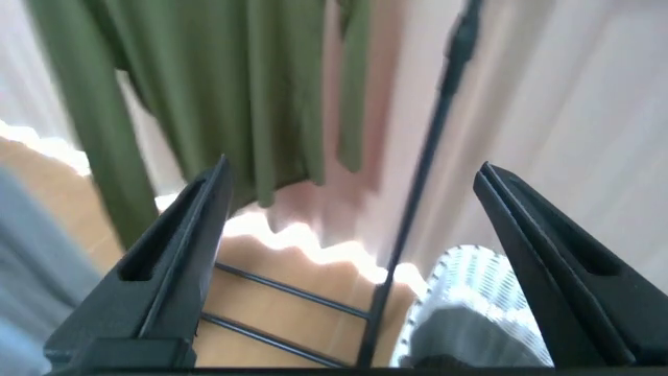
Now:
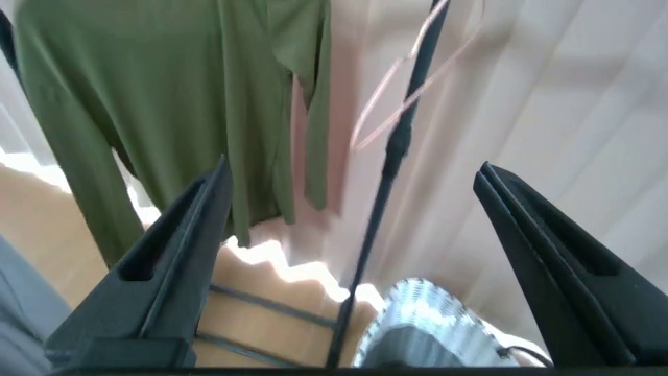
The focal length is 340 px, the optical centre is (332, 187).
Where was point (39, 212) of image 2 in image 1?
[56, 193]
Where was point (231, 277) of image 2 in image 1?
[252, 263]
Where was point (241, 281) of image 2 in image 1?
[264, 267]
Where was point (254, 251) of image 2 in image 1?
[279, 236]
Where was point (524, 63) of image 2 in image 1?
out of view
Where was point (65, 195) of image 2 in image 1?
[81, 178]
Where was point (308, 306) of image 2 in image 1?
[338, 293]
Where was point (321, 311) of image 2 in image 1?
[353, 299]
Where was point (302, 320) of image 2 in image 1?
[333, 308]
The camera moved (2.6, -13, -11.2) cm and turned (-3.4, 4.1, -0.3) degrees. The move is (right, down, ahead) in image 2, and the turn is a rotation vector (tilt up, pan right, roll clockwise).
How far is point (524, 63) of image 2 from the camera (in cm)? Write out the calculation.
Match in image 1: out of view, so can't triangulate
Estimated depth ≈ 57.9 cm
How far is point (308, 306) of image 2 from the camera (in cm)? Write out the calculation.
Match in image 1: (338, 293)
Lens distortion: small
Without the rotation = (338, 293) rotated by (3.4, -4.1, 0.3) degrees = (313, 271)
Disparity in y = 271 − 306 = -35 px
Pixels from centre = 271 − 187 = 84 px
Depth = (focal length × move down − pixels from centre × move ahead) / disparity = (340 × (-13) − 84 × (-11.2)) / (-35) = (-4420 − (-940.8)) / (-35) = -3479.2 / (-35) = 99.4 cm
